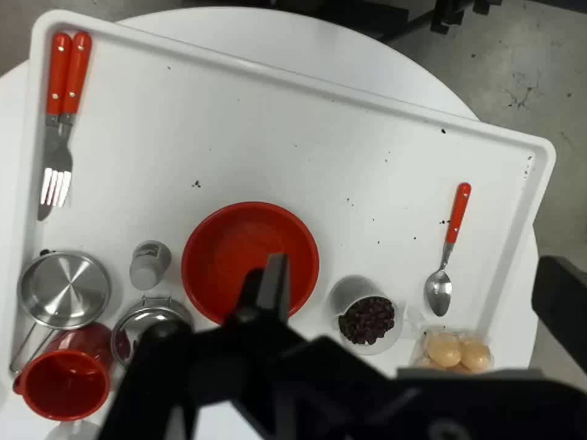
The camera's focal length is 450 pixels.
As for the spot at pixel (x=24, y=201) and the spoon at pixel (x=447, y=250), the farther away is the spoon at pixel (x=447, y=250).
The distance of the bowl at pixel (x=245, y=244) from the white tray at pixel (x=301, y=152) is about 138 mm.
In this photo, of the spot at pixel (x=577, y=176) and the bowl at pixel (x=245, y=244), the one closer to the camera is the bowl at pixel (x=245, y=244).
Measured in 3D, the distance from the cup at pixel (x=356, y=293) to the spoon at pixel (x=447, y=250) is 145 mm.
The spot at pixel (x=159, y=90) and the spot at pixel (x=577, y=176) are 1467 mm apart.
